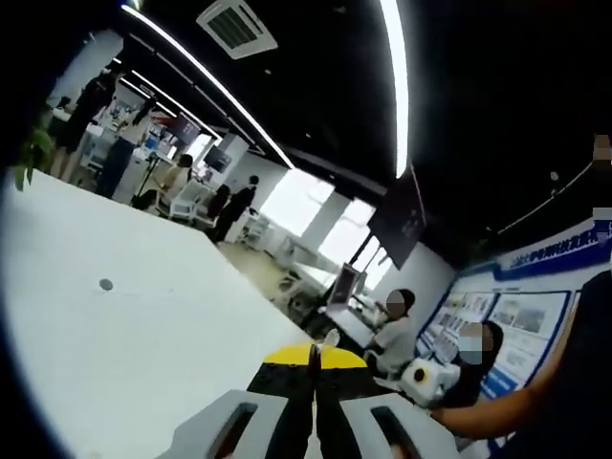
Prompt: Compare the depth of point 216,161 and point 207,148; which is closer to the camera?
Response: Point 216,161

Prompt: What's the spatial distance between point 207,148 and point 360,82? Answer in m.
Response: 5.53 m

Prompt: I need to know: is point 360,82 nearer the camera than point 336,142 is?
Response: Yes

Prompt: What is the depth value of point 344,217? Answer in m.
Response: 5.11 m

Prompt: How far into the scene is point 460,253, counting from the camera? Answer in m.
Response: 3.79 m

